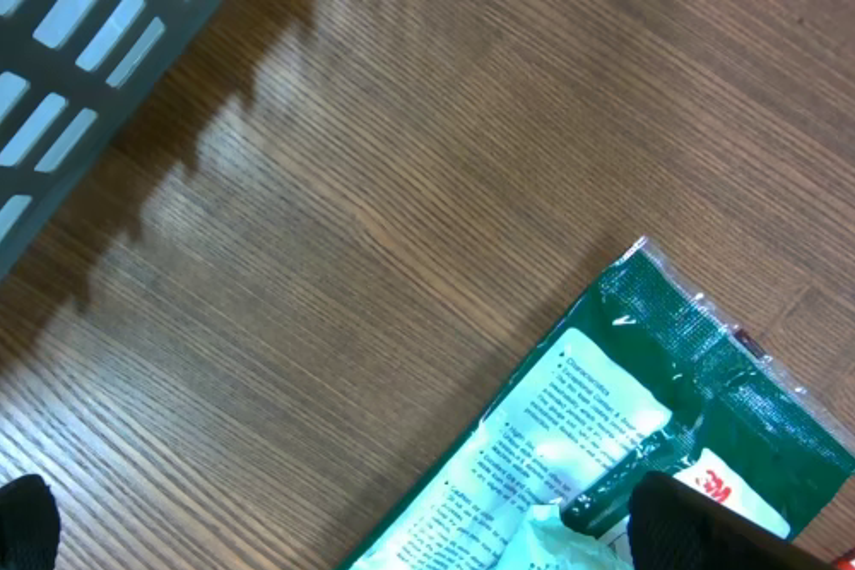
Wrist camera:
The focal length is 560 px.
Q: how much to nudge the hand left or right for the green packet at <647, 391>
Roughly is fine. Reply in plain English.
A: 120 millimetres to the right, approximately.
Q: Quick check: fingertips to the green packet at <647, 391>, along the approach axis, how far? Roughly is fine. Reply in plain English.
A: Approximately 114 millimetres.
